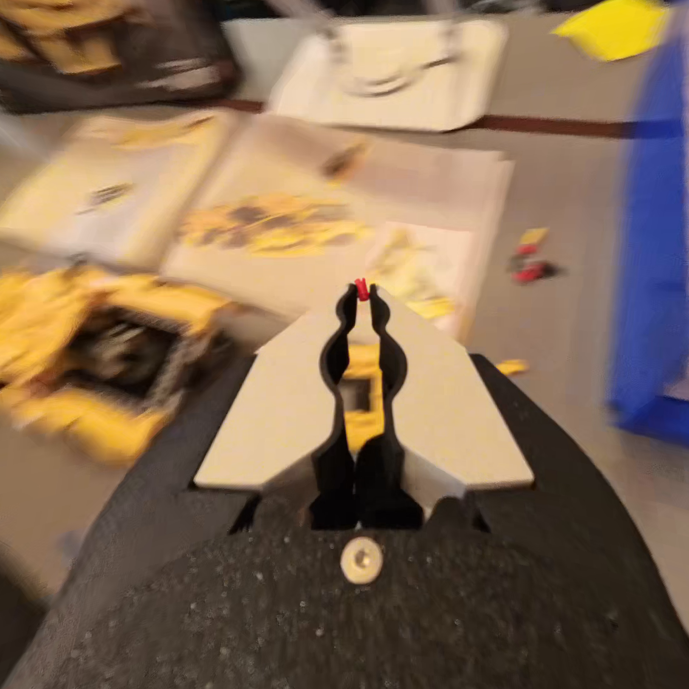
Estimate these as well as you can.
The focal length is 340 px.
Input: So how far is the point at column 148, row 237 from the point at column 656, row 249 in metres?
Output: roughly 0.370 m
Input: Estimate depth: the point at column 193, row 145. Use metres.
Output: roughly 0.340 m
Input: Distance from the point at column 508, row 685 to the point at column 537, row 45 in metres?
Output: roughly 0.471 m
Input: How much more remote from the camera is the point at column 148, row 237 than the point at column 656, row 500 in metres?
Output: roughly 0.140 m
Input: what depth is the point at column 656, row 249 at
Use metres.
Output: roughly 0.154 m
